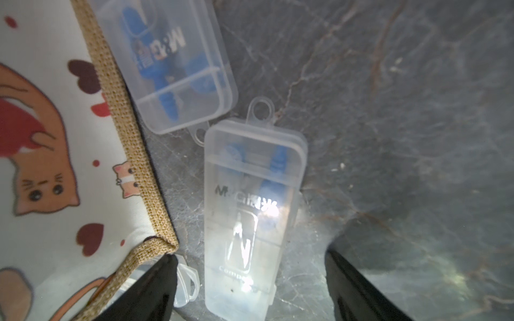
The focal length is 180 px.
L/R offset from the fingertips to the case @ (163, 36) = left 40mm
the case @ (163, 36) axial distance ahead of gripper = 31mm
vertical TCP jog to the case @ (163, 36) in wrist frame = up 98mm
